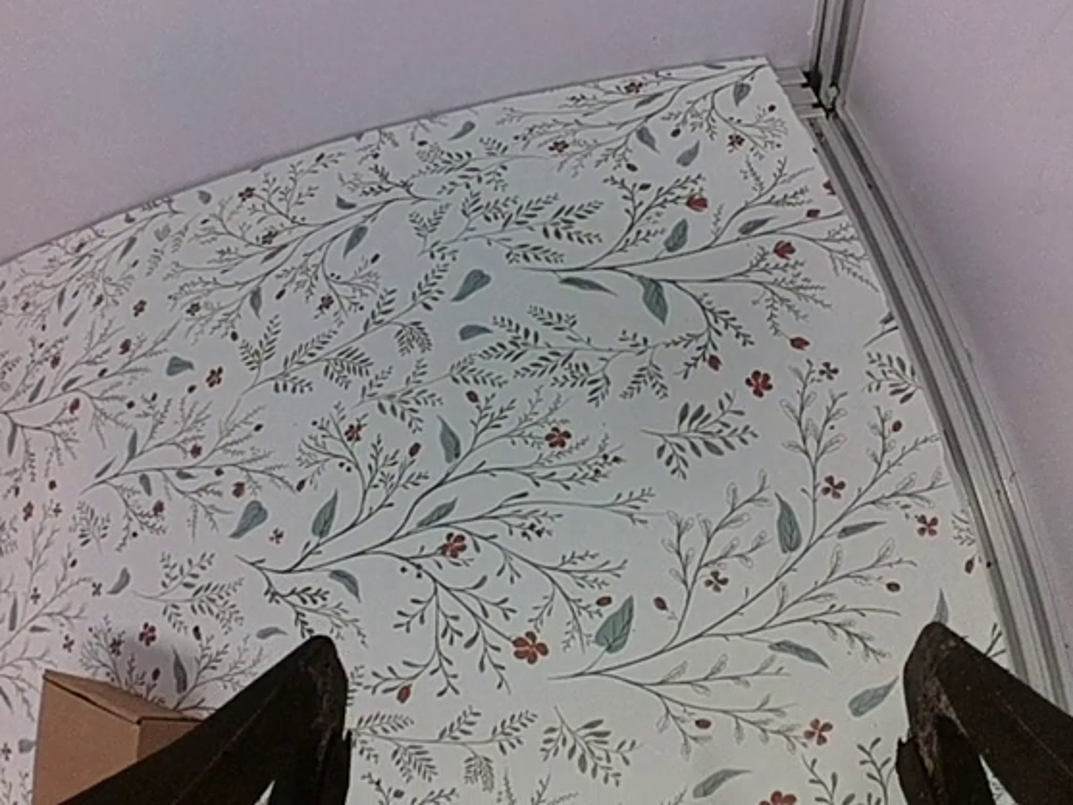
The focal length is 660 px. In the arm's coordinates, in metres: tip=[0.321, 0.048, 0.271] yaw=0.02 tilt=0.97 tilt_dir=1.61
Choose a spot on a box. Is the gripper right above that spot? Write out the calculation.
Box: pixel (110, 742)
Where the gripper would land: (647, 687)
Offset right in the image ≈ -0.309 m
Offset up in the image ≈ -0.069 m
Image right, in the arm's axes = (cos(yaw), sin(yaw)) = (cos(0.02), sin(0.02)) = (1.000, 0.020)
Image up, in the arm's axes = (-sin(yaw), cos(yaw)) = (-0.020, 1.000)
Move = offset right × image right + offset up × image up = -0.309 × (1.000, 0.020) + (-0.069) × (-0.020, 1.000) = (-0.308, -0.075) m
Goal = tip + move = (0.321, 0.048) + (-0.308, -0.075) = (0.013, -0.027) m
Length of the move = √((-0.308)² + (-0.075)²) = 0.317 m
Lined up (within 0.02 m)? 0.317 ≥ 0.02, so no
